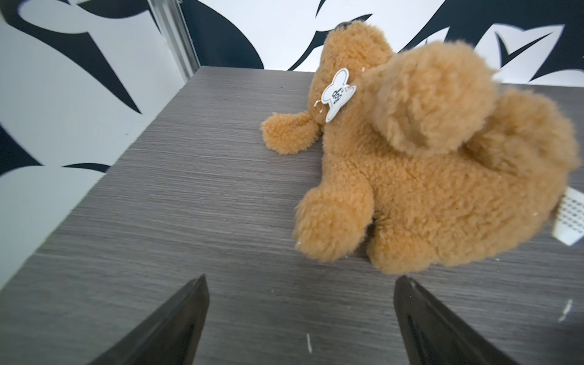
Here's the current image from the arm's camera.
- What is the distance between the surface at (432, 121) and the surface at (165, 192), measured point to point? Answer in cm. A rough figure will do.
- 24 cm
- What is the distance between the surface at (61, 53) and the surface at (319, 44), measured point to point? Answer in cm. A rough figure will do.
- 38 cm
- What is the distance between the surface at (161, 200) and the surface at (394, 113), measured point to point? Answer in cm. A rough figure will do.
- 23 cm
- Determine whether the surface at (319, 44) is positioned farther from the camera than the surface at (394, 113). Answer yes or no.
- Yes
- how much further is the surface at (161, 200) than the surface at (400, 101) from the cam
Answer in cm. A rough figure will do.
- 13 cm
- Going by depth from the camera, is the surface at (165, 192) the nearer one relative to the surface at (432, 121)? Answer yes or no.
- No
- depth from camera for the surface at (61, 53)
Answer in cm. A rough figure will do.
- 24 cm
